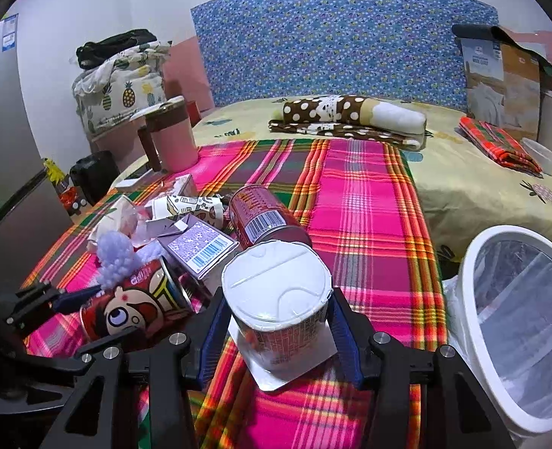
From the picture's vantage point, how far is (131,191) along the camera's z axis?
393 mm

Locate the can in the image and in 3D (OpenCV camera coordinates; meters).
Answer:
[130,314], at (-0.099, 0.060, 0.128)

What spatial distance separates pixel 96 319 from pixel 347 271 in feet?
0.645

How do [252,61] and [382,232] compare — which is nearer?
[382,232]

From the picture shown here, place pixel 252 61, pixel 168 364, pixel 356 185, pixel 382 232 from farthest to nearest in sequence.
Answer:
1. pixel 252 61
2. pixel 356 185
3. pixel 382 232
4. pixel 168 364

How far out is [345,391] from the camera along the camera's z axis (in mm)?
108

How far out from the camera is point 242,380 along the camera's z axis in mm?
123

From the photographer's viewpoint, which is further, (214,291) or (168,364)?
(214,291)

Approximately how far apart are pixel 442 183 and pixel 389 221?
1.019ft

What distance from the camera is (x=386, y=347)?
0.212 ft

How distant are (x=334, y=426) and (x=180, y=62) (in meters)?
1.829

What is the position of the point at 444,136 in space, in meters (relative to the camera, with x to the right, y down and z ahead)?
(0.598, -0.324, 0.633)

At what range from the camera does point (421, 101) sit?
3.317 ft

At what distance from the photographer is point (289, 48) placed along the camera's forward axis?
3.514 feet

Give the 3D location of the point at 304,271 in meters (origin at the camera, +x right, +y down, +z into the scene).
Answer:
(0.012, 0.020, 0.098)

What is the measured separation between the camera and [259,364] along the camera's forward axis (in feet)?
0.400

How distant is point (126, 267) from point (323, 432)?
16.8 cm

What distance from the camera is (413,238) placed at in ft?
0.650

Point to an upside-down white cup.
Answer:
[278, 314]

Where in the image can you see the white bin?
(524, 326)
